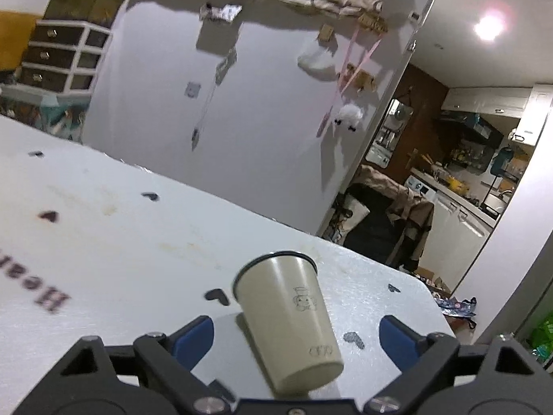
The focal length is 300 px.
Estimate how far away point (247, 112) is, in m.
1.01
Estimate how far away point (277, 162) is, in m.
1.09
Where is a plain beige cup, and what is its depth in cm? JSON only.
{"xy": [278, 293], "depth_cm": 23.9}
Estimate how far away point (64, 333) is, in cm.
17.2
